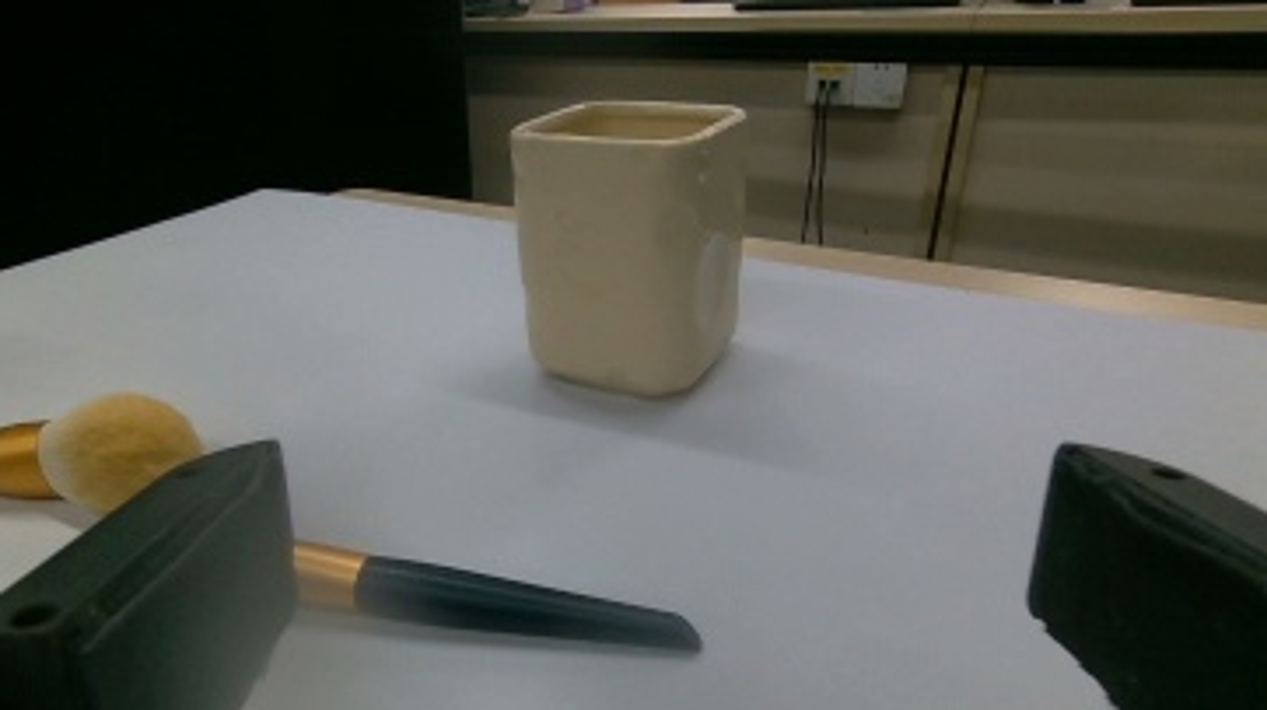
Prompt: Please, the length of the cup? [cm]
Response: 13.5 cm

Prompt: Estimate the cup's real width, not how big it looks in the image. [cm]
Response: 9.4 cm

Prompt: i need the depth for the cup
[cm]
Response: 28.9 cm

Prompt: Could you tell me how far apart the cup near x=631, y=243 and the small brush near x=516, y=606 really are? [cm]
Response: 14.5 cm

